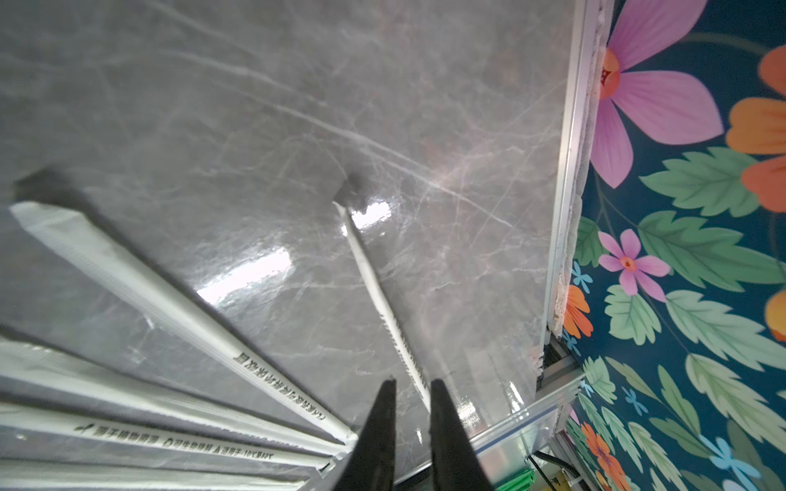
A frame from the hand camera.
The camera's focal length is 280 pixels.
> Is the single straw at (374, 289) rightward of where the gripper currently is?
No.
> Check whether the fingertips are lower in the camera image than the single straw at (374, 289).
Yes.
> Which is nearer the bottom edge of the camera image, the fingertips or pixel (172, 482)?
Pixel (172, 482).
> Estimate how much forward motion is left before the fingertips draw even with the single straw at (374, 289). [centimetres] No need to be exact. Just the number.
5
